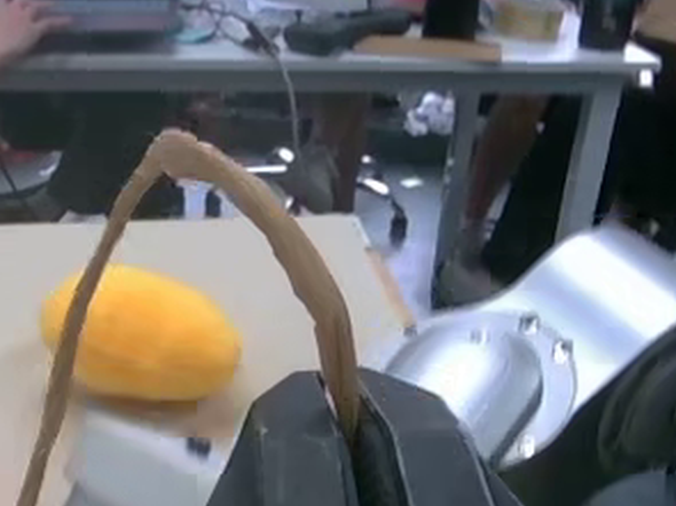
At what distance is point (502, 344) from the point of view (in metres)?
0.244

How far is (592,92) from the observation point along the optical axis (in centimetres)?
123.4

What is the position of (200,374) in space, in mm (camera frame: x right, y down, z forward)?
(-68, 59, 438)

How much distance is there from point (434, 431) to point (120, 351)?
380 mm

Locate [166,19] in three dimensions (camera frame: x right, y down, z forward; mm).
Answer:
(-236, -317, 1234)

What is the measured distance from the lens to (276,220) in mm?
100

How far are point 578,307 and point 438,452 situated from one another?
19.3 cm

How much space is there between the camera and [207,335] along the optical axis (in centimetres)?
44.5

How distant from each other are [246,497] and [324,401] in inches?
0.56

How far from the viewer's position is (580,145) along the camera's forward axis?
1.282 meters

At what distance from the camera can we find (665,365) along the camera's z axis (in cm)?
24.7

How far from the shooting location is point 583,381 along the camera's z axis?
24.0cm

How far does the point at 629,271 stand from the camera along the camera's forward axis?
0.875 feet

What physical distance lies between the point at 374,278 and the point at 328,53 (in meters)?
0.658

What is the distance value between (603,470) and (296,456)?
0.654 feet

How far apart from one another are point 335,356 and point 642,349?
17.6 cm

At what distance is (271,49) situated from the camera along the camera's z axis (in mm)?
1206

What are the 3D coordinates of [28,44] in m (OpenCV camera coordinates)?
(-0.397, -0.268, 1.142)
